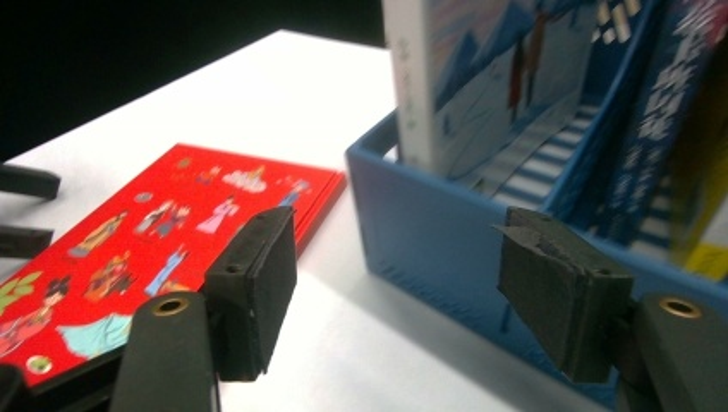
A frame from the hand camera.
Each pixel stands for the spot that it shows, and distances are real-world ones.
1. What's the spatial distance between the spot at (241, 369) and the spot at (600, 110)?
The distance is about 6.8 in.
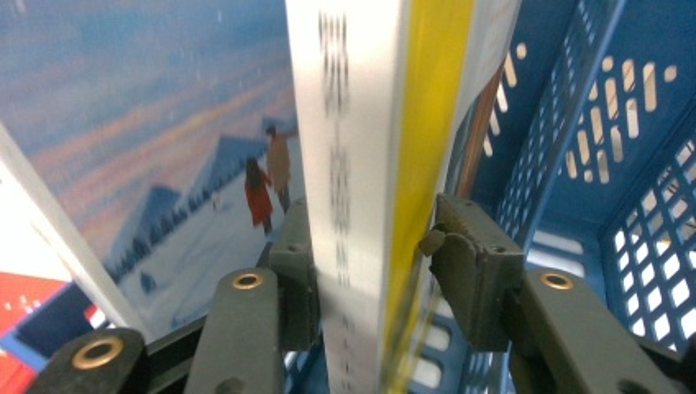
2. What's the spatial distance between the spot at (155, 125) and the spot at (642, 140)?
The distance is about 11.2 in.
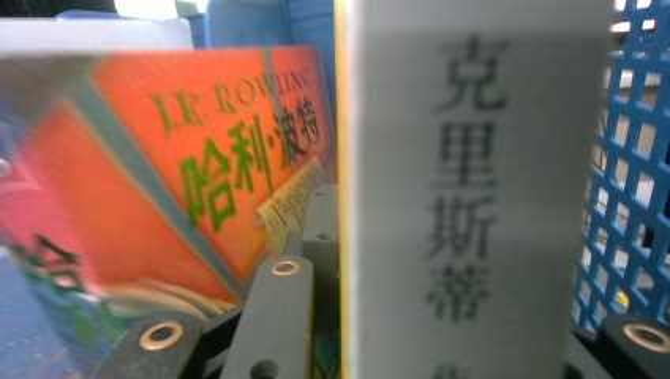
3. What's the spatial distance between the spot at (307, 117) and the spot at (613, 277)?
The distance is about 6.4 in.
